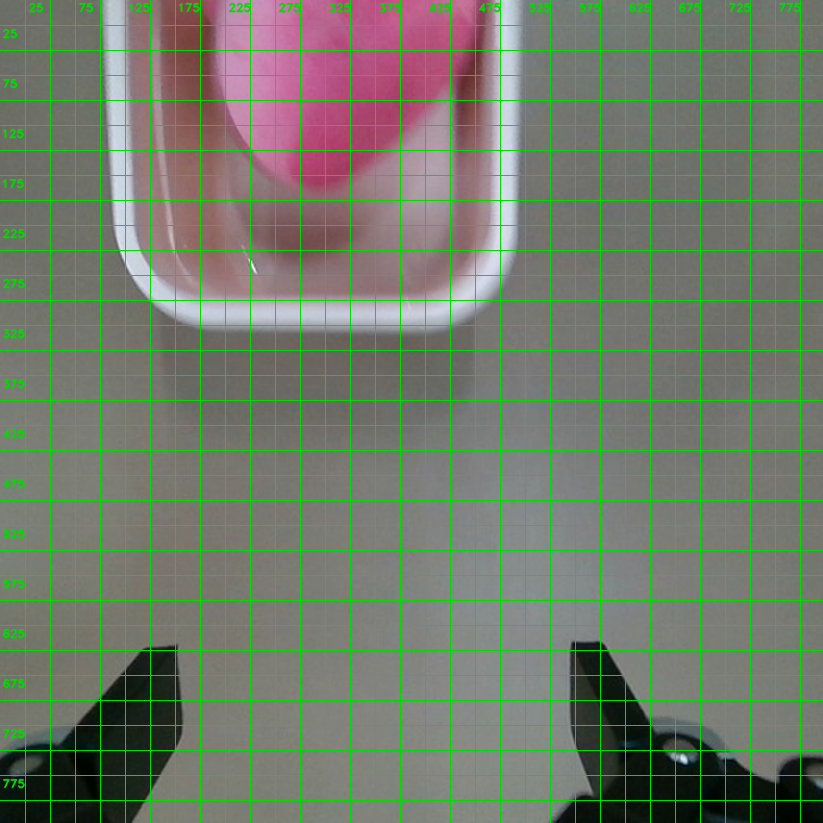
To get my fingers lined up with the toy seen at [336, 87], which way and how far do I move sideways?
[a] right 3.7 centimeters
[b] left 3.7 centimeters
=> [b]
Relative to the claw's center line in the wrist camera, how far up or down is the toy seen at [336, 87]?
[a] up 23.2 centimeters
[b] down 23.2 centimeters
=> [a]
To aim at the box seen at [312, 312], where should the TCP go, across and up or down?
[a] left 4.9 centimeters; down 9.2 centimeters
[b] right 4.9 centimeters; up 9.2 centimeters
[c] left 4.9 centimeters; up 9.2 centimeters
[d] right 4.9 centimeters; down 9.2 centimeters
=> [c]
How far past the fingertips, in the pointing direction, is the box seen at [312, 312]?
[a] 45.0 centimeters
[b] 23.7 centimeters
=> [b]
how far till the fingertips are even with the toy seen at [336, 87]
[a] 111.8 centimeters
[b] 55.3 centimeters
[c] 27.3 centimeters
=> [c]
